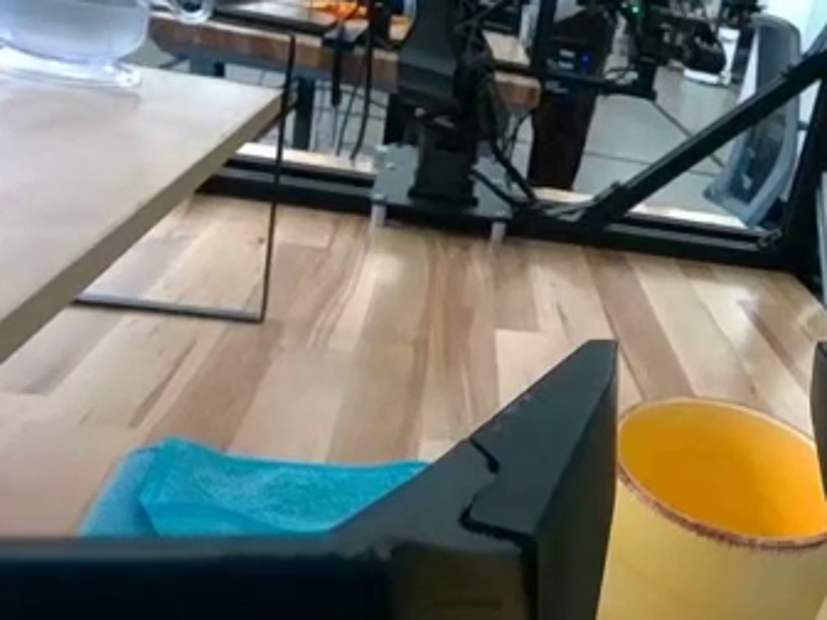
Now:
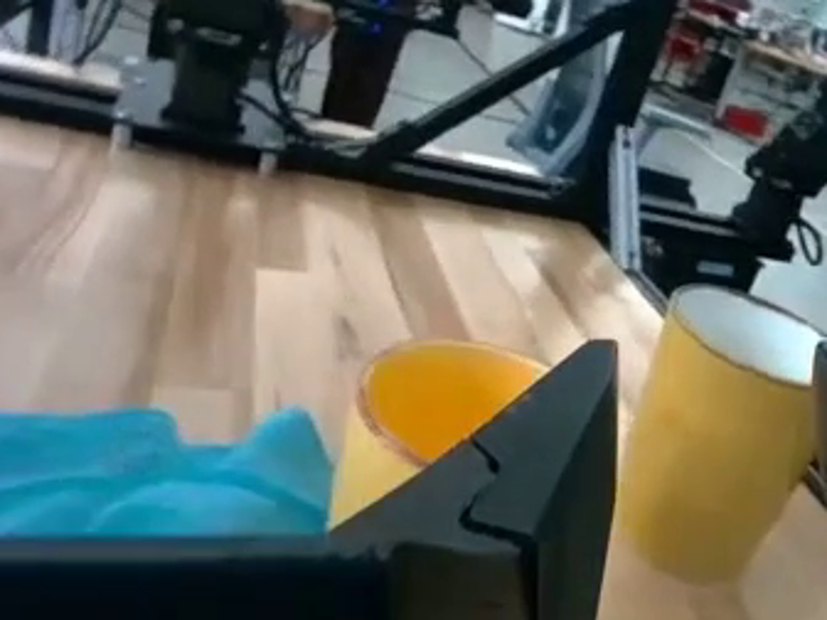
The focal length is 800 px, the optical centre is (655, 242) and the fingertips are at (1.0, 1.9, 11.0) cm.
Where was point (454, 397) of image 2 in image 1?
[691, 453]
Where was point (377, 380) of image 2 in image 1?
[625, 439]
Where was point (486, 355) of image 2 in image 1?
[713, 410]
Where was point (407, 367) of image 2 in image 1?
[647, 426]
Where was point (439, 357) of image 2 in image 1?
[673, 415]
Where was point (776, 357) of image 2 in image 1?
out of view
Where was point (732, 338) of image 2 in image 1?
out of view
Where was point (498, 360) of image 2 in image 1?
[724, 413]
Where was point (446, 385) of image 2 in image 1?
[683, 441]
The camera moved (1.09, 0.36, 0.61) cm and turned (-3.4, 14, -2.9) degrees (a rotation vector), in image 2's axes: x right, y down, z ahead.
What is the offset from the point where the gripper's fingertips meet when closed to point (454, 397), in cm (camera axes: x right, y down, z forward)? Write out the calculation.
Match in image 1: (691, 453)
Lens distortion: small
Without the rotation = (691, 453) rotated by (3.4, -14, 2.9) degrees = (485, 403)
Shift in x = 485 - 454 = 31 px
Pixels from centre = 485 - 655 = -170 px
Depth = (focal length * move right - pixels from centre * move ahead) / shift = (800 * 1.09 - (-170) * 0.61) / 31 = (872 - (-103.7)) / 31 = 975.7 / 31 = 31.5 cm
Right of the camera = (x - centre x) * depth / focal length = (454 - 655) * 31.5 / 800 = -7.9 cm
Down from the camera = (y - centre y) * depth / focal length = (397 - 242) * 31.5 / 800 = 6.1 cm
From the fingertips = (right, down, depth) - fingertips = (-7.9, 6.1, 31.5) - (1.0, 1.9, 11.0) = (-8.9, 4.2, 20.5) cm
Is that point where the fingertips would close? no
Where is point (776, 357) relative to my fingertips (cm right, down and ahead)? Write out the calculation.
Match in image 1: out of view, so can't triangulate
Estimated depth: about 37.2 cm
Right of the camera = (x - centre x) * depth / focal length = (776 - 655) * 37.2 / 800 = 5.6 cm
Down from the camera = (y - centre y) * depth / focal length = (357 - 242) * 37.2 / 800 = 5.3 cm
From the fingertips = (right, down, depth) - fingertips = (5.6, 5.3, 37.2) - (1.0, 1.9, 11.0) = (4.6, 3.4, 26.2) cm
Is that point where the fingertips would close? no
